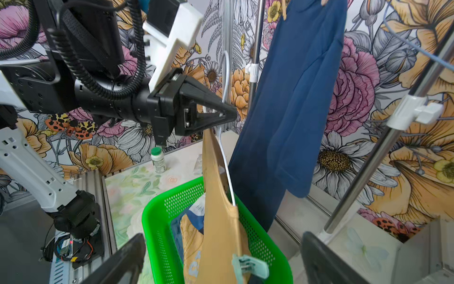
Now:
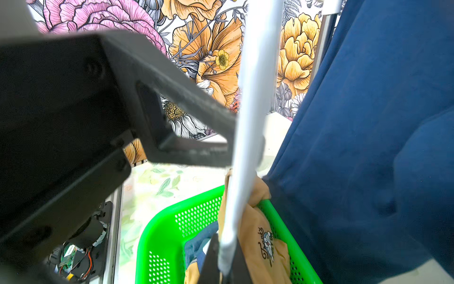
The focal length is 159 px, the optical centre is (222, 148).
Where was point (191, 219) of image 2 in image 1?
[175, 203]
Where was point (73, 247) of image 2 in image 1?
[68, 241]
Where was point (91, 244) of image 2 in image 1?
[89, 234]
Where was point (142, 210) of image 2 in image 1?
[129, 206]
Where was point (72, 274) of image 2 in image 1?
[75, 257]
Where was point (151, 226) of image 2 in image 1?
[149, 207]
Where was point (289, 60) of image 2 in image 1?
[237, 95]
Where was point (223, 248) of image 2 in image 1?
moved
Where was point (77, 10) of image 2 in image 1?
hidden
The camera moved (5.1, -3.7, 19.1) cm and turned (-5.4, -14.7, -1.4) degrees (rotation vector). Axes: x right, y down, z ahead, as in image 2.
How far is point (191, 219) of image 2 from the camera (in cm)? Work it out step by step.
Match in image 1: (175, 203)
Lens distortion: small, but non-square pixels can throw off triangulation
Depth ≈ 35.9 cm
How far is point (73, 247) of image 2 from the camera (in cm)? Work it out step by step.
Match in image 1: (68, 241)
Lens distortion: small, but non-square pixels can throw off triangulation
Depth ≈ 38.2 cm
